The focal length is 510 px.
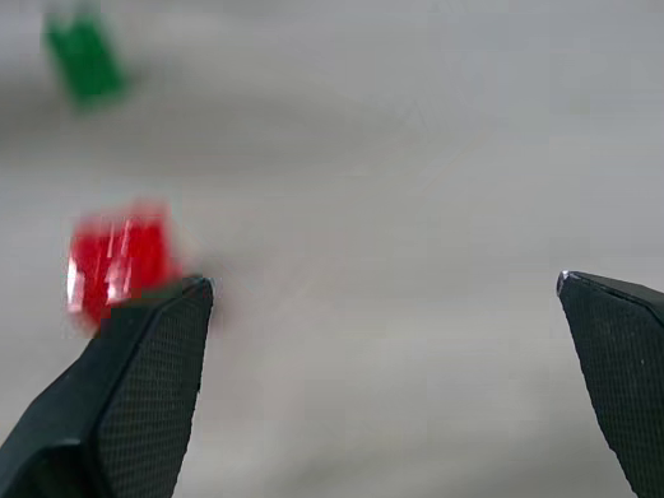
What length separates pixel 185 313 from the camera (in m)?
0.084

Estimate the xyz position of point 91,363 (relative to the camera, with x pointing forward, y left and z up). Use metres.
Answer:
(0.065, 0.031, -0.015)

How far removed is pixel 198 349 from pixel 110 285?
84 millimetres

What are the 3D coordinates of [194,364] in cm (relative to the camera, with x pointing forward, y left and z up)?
(8.9, 2.4, -2.0)

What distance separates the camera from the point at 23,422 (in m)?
0.060

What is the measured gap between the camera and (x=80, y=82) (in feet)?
0.899

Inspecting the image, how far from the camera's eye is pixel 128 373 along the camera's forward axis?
0.064 metres

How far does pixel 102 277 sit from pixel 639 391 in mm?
151

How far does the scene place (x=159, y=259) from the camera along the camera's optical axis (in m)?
0.169

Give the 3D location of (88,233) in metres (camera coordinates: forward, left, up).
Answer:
(0.175, 0.084, 0.005)

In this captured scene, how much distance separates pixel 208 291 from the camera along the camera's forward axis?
0.329 feet

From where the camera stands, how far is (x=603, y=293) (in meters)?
0.086

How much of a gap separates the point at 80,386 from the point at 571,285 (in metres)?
0.087

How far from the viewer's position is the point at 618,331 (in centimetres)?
8.1

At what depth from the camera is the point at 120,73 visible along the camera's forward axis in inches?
11.07
